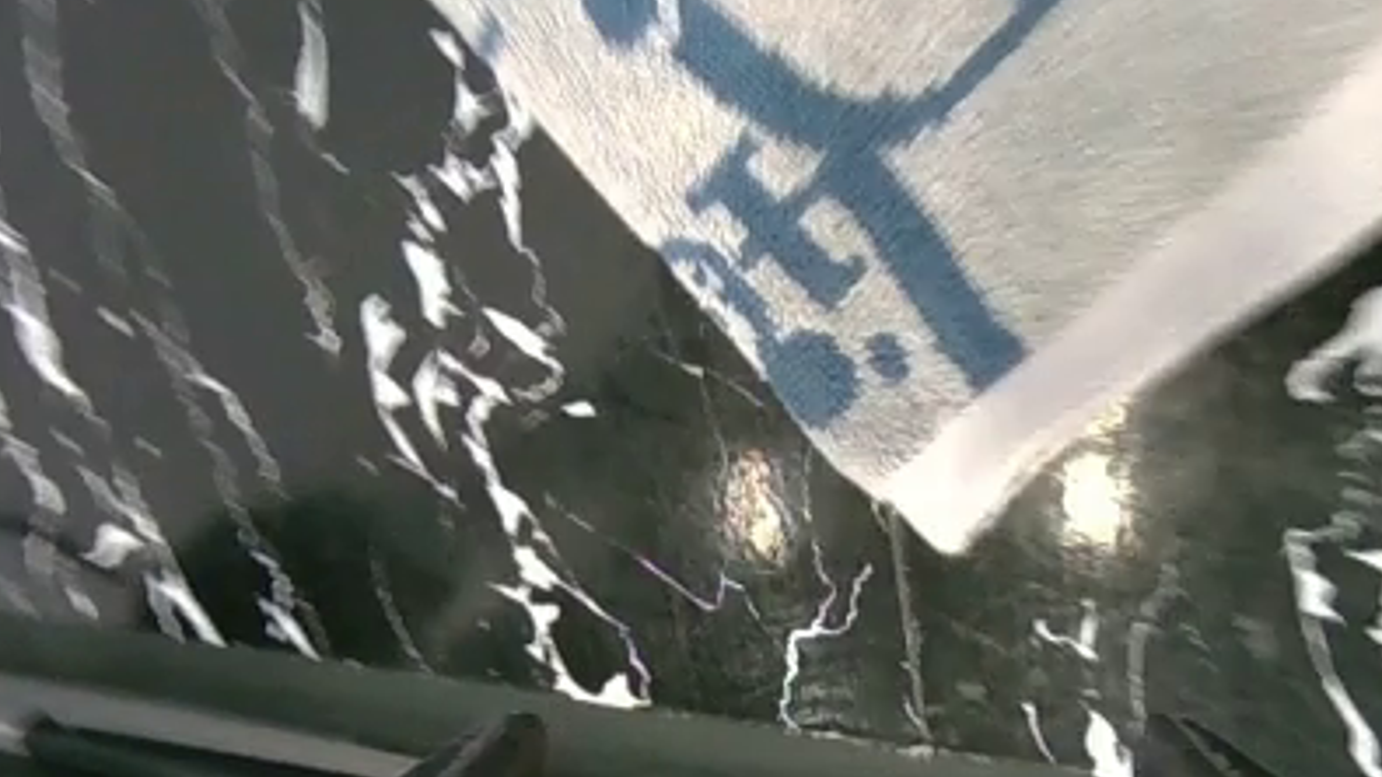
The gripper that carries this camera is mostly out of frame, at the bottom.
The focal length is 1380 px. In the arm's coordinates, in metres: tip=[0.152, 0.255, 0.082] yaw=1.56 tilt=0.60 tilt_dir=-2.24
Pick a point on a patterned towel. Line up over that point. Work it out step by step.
Patterned towel: at (991, 50)
Where the gripper would land: (1073, 487)
Error right in the image ~ -0.011 m
Error up in the image ~ 0.063 m
Image right, in the arm's axes = (cos(yaw), sin(yaw)) = (cos(1.56), sin(1.56)) = (0.011, 1.000)
Image up, in the arm's axes = (-sin(yaw), cos(yaw)) = (-1.000, 0.011)
Move = error right * image right + error up * image up = -0.011 * (0.011, 1.000) + 0.063 * (-1.000, 0.011) = (-0.063, -0.010) m
Target = tip + move = (0.152, 0.255) + (-0.063, -0.010) = (0.089, 0.245) m
Length of the move = sqrt((-0.063)**2 + (-0.010)**2) = 0.064 m
Already lined up (within 0.02 m)? 0.064 >= 0.02, so no
